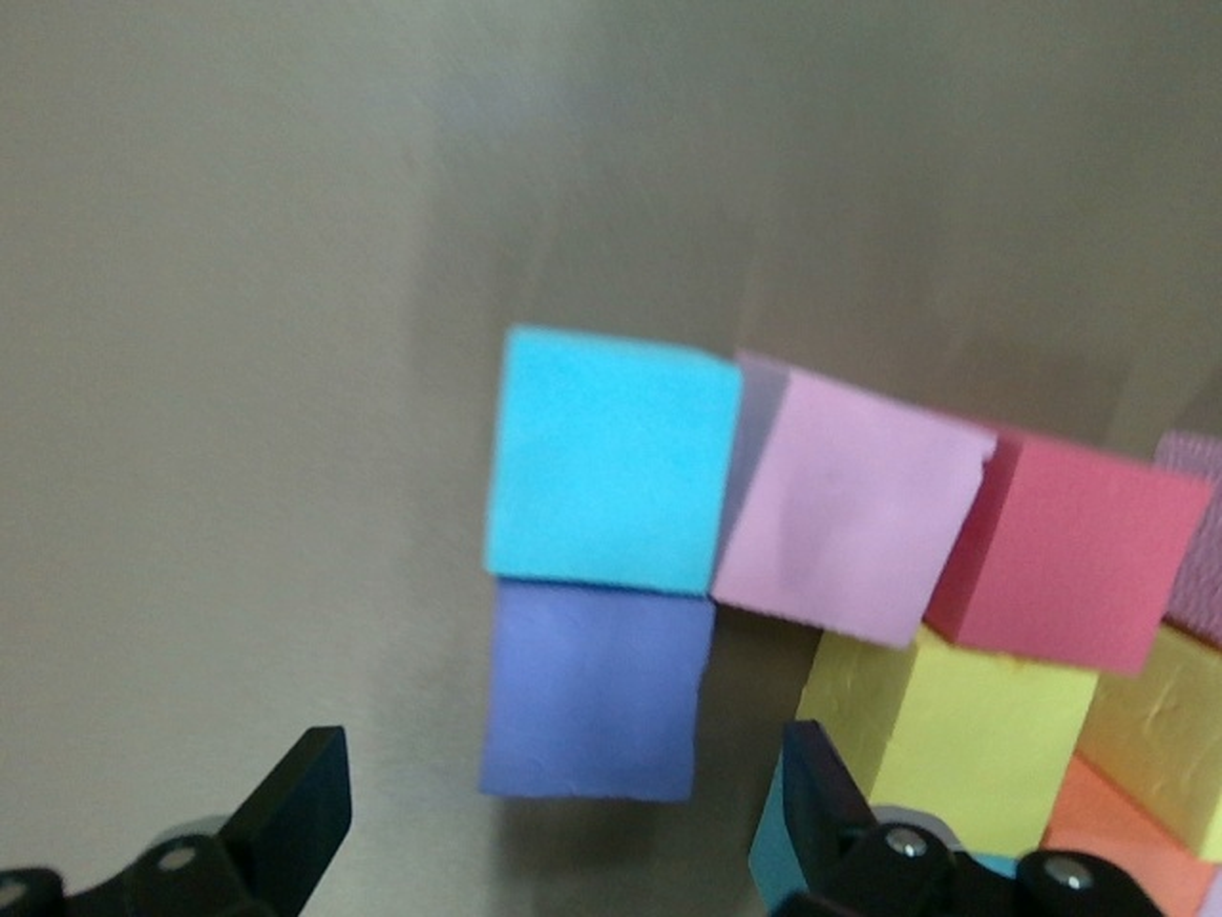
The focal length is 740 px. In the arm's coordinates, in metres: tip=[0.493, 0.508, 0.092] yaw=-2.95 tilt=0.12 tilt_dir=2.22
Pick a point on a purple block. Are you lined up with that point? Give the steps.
Purple block: at (596, 667)
Going straight down, the gripper lands at: (566, 673)
Gap right in the picture ~ 0.007 m
Gap up in the picture ~ 0.002 m
Picture right, in the arm's axes = (cos(yaw), sin(yaw)) = (cos(-2.95), sin(-2.95)) = (-0.982, -0.190)
Picture up, in the arm's axes = (-sin(yaw), cos(yaw)) = (0.190, -0.982)
Move = gap right * picture right + gap up * picture up = 0.007 * (-0.982, -0.190) + 0.002 * (0.190, -0.982) = (-0.006, -0.003) m
Goal = tip + move = (0.493, 0.508) + (-0.006, -0.003) = (0.487, 0.505) m
Distance to move = sqrt((-0.006)**2 + (-0.003)**2) = 0.007 m
Lined up (within 0.02 m)? 0.007 < 0.02, so yes
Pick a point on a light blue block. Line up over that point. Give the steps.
Light blue block: at (617, 428)
Going straight down, the gripper lands at: (566, 673)
Gap right in the picture ~ 0.014 m
Gap up in the picture ~ 0.062 m
Picture right, in the arm's axes = (cos(yaw), sin(yaw)) = (cos(-2.95), sin(-2.95)) = (-0.982, -0.190)
Picture up, in the arm's axes = (-sin(yaw), cos(yaw)) = (0.190, -0.982)
Move = gap right * picture right + gap up * picture up = 0.014 * (-0.982, -0.190) + 0.062 * (0.190, -0.982) = (-0.002, -0.064) m
Goal = tip + move = (0.493, 0.508) + (-0.002, -0.064) = (0.491, 0.444) m
Distance to move = sqrt((-0.002)**2 + (-0.064)**2) = 0.064 m
Lined up already (within 0.02 m)? 0.064 >= 0.02, so no
